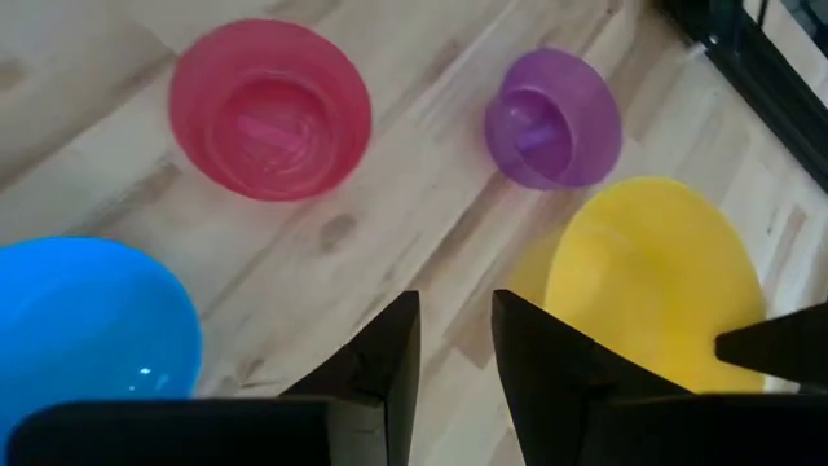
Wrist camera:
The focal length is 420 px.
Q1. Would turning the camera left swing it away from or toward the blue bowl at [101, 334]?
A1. toward

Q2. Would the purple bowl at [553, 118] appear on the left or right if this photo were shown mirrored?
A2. left

